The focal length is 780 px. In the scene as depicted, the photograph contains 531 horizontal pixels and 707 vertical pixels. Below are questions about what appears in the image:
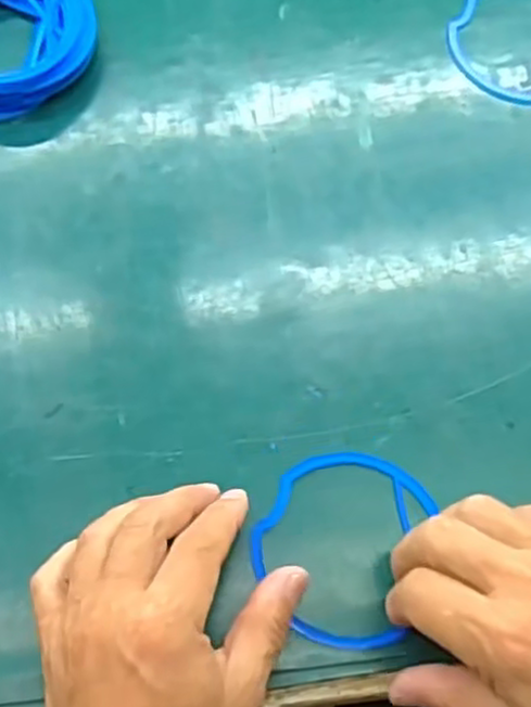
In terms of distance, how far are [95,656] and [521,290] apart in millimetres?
292

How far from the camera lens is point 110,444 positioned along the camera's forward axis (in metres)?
0.386

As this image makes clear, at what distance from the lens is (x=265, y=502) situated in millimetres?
378

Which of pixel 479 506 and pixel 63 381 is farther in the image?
pixel 63 381

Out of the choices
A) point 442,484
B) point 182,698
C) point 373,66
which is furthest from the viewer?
point 373,66

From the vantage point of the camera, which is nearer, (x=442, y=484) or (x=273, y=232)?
(x=442, y=484)

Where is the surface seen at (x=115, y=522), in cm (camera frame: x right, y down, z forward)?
(-6.6, 7.5, 33.3)

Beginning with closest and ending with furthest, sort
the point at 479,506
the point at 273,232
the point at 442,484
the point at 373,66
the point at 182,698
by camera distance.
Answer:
the point at 182,698 < the point at 479,506 < the point at 442,484 < the point at 273,232 < the point at 373,66

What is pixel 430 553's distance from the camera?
1.046 ft

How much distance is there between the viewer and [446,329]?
42.2 centimetres

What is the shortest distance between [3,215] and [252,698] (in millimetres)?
291

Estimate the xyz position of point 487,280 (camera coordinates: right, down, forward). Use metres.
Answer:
(0.119, -0.037, 0.436)

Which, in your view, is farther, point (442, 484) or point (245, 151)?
point (245, 151)

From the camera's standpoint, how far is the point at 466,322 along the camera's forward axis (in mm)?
425

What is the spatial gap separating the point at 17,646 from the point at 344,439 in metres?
0.187

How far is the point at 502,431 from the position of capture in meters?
0.402

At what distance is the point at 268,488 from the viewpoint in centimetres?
38.1

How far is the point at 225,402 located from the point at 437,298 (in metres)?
0.129

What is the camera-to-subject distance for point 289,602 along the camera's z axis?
331 millimetres

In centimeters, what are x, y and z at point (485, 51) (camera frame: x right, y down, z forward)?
(13.0, -17.7, 50.0)

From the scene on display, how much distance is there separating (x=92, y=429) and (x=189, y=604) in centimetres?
12.2

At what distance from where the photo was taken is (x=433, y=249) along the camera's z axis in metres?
0.442

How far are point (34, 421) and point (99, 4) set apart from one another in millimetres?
273
